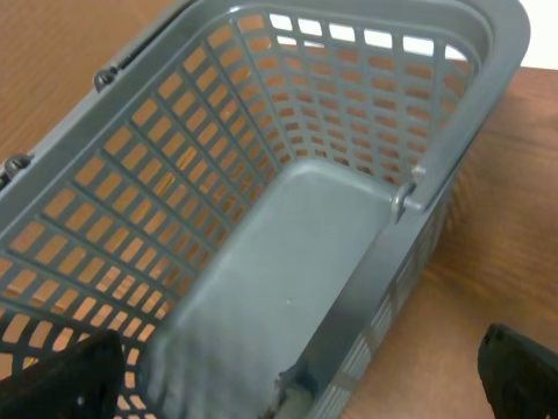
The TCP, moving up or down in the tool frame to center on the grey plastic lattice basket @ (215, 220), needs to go 14 cm down.
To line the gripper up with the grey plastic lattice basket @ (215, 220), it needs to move 10 cm to the left.
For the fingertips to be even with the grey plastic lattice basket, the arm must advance 33 cm.
